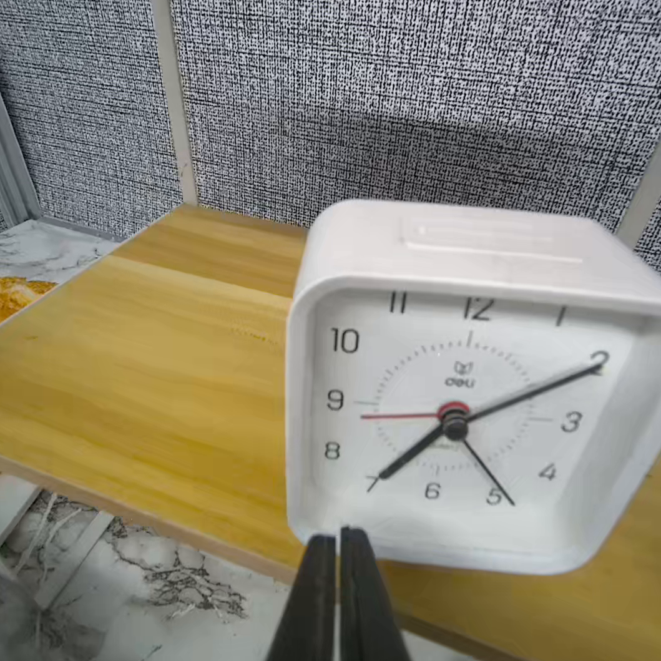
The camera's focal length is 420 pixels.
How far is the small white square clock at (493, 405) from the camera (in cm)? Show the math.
Actual size ≈ 9.1 cm
Opposite edges: (478, 568), (512, 211)
Size in pixels = √((512 - 478)² + (568 - 211)²) = 359 px
Distance from the camera = focal length × actual size / size in pixels = 420 × 9.1 / 359 = 10.6 cm
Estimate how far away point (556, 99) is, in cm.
38.5
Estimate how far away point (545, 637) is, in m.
0.11
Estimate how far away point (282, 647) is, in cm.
6.4
